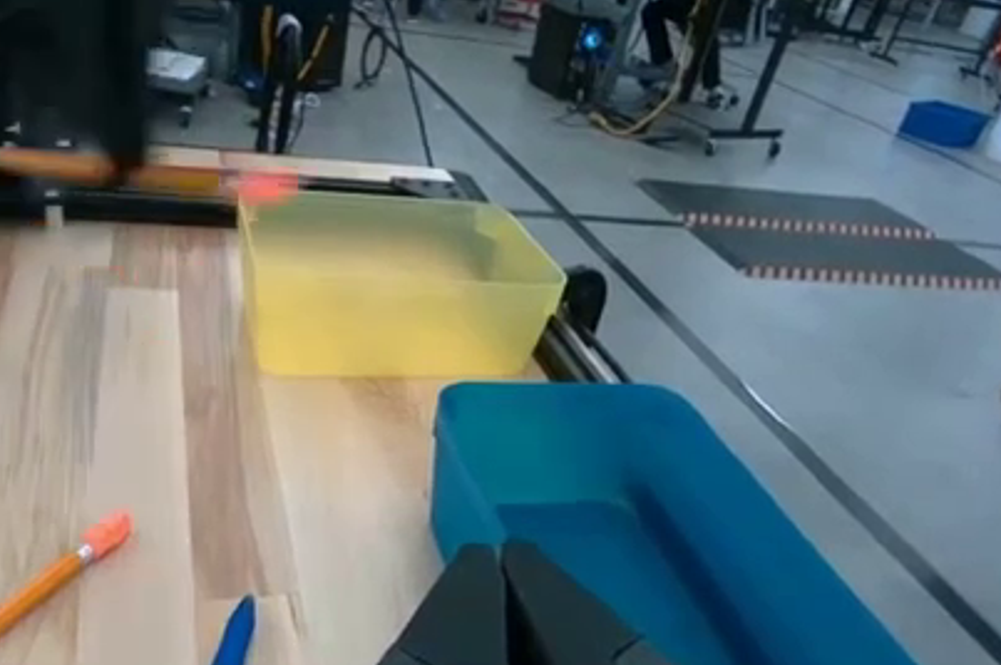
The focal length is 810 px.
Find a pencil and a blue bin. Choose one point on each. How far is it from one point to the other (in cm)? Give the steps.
Pencil: at (105, 537), depth ≈ 33.4 cm
Blue bin: at (937, 122), depth ≈ 522.7 cm
Offset across the image ≈ 429.1 cm
Depth offset = 522.7 − 33.4 = 489.3 cm
Distance = √(offset across the image² + depth offset²) = √(429.1² + 489.3²) = 650.8 cm
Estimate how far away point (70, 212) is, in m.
0.583
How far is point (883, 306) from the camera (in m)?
2.987
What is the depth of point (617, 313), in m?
2.596
